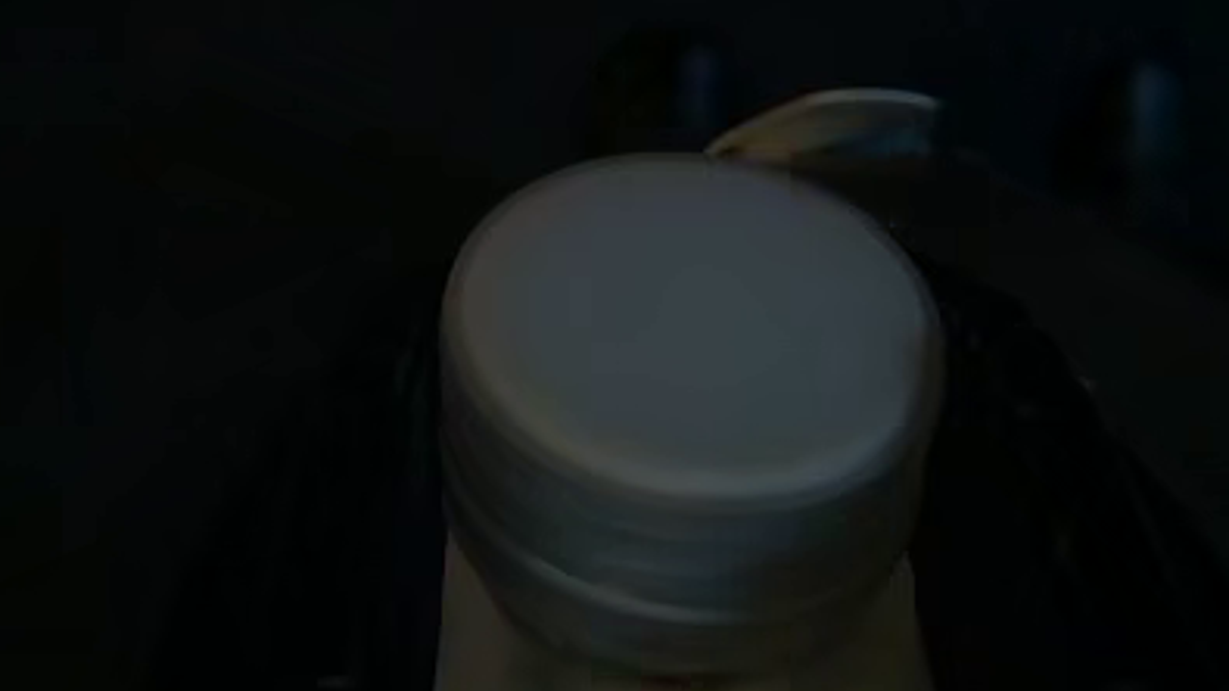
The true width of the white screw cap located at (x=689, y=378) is 0.031 m.
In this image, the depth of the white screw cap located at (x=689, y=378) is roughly 0.079 m.
